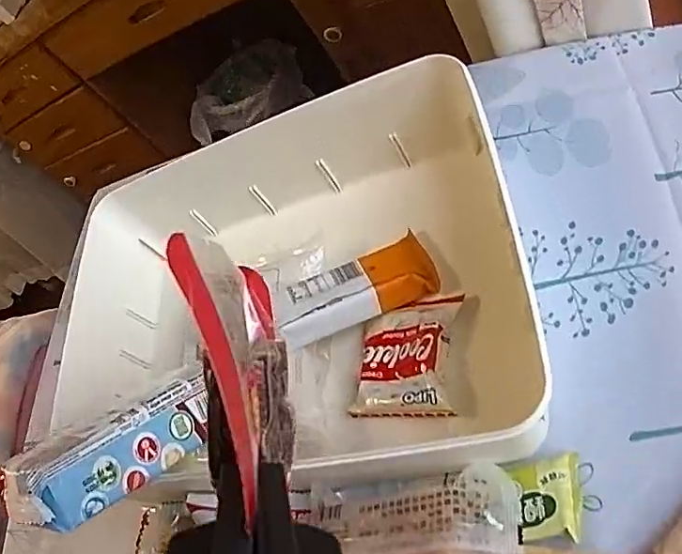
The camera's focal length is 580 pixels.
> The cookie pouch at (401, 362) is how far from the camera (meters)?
0.34 m, roughly.
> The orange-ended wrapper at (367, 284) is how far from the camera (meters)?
0.36 m, roughly.
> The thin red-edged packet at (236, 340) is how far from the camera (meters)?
0.12 m, roughly.
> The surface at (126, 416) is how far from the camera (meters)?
0.28 m, roughly.
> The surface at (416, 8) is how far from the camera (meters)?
0.94 m, roughly.
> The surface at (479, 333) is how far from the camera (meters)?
0.35 m, roughly.
